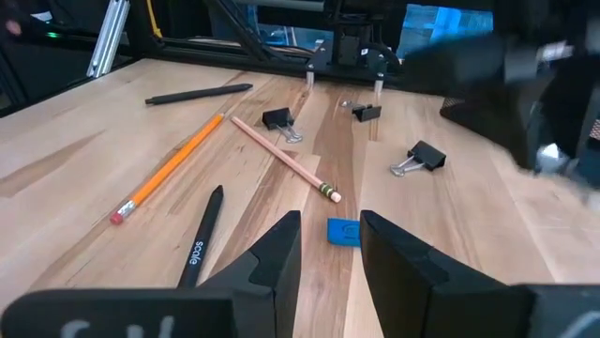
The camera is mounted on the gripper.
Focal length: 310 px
Image vertical correction to aim the gripper at the blue eraser seen at (x=343, y=231) - down
TCP lateral offset to the blue eraser seen at (x=343, y=231) - right 1.6cm
forward distance from fingertips along the approach axis to the blue eraser seen at (x=343, y=231) - 9.3cm
